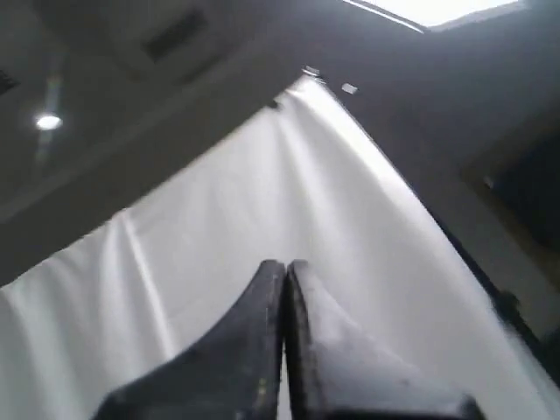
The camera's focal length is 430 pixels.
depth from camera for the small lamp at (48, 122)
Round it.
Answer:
~10 feet
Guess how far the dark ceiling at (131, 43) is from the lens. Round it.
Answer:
~10 feet
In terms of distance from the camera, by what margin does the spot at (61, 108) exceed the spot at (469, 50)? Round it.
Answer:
~3 feet
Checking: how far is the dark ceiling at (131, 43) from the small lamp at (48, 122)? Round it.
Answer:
~3 feet
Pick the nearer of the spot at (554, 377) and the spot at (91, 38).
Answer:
the spot at (554, 377)
